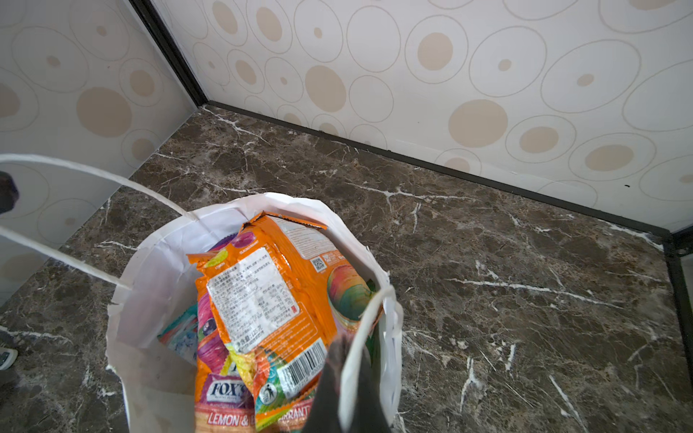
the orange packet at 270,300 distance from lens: 17.8 centimeters
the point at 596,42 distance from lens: 32.3 centimeters
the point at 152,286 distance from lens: 20.5 centimeters
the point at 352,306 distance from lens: 18.9 centimeters
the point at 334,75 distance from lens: 52.4 centimeters
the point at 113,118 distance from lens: 58.7 centimeters
